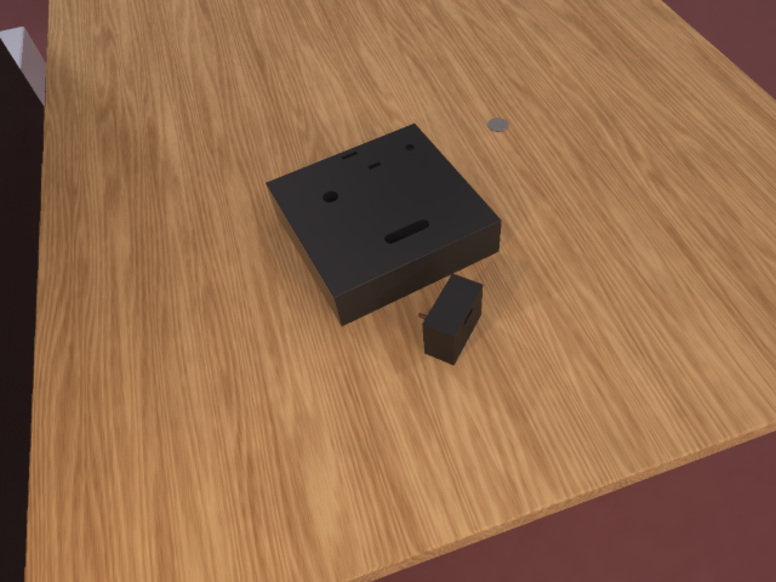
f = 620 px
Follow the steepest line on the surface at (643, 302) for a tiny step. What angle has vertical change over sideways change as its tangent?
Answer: 0°.
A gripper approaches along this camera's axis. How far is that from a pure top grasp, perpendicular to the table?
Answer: 37°.
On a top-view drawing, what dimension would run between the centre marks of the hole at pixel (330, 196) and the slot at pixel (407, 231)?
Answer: 9.4cm.
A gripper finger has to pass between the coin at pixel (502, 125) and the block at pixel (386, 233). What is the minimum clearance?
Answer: 9.8cm.
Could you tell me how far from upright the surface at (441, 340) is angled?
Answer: 0°.
